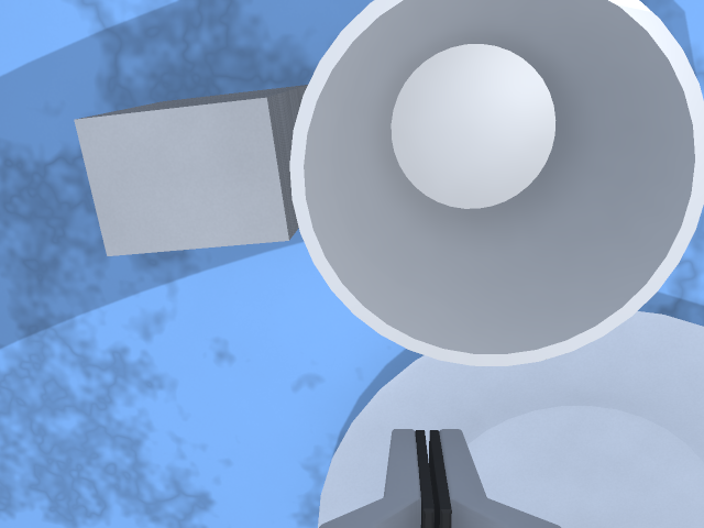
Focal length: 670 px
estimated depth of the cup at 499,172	22.4 centimeters
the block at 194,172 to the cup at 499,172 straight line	10.2 centimeters
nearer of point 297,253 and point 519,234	point 519,234
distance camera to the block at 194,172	17.9 centimeters
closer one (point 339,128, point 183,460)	point 339,128
